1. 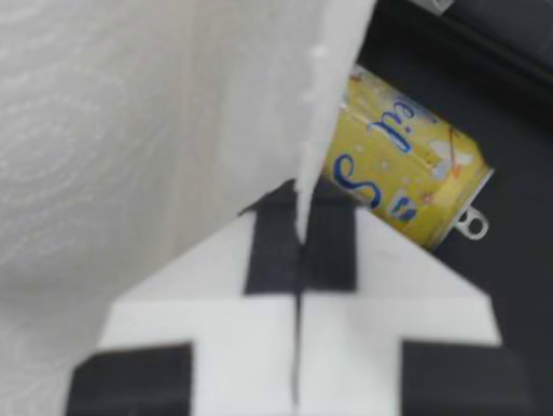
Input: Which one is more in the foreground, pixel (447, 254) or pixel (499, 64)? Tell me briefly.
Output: The nearer one is pixel (447, 254).
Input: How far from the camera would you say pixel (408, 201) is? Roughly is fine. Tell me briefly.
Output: 343 millimetres from the camera.
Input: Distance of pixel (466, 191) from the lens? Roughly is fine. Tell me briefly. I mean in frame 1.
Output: 340 millimetres.
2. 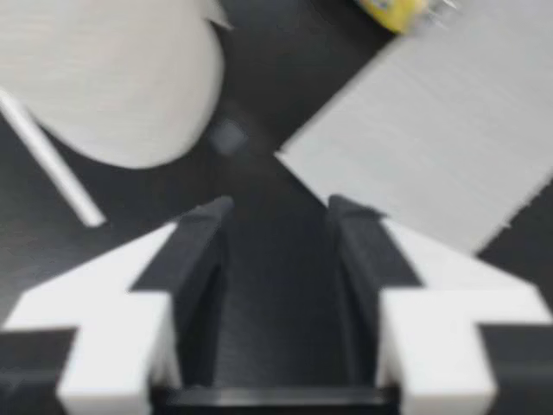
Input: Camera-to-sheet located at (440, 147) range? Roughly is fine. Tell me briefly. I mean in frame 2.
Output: Roughly 359 millimetres from the viewpoint.
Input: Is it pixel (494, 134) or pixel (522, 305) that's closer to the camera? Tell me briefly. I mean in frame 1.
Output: Pixel (522, 305) is closer.
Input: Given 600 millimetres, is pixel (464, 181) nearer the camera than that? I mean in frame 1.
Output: Yes
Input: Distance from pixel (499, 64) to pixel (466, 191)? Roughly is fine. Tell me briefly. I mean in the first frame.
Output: Somewhere around 177 millimetres.
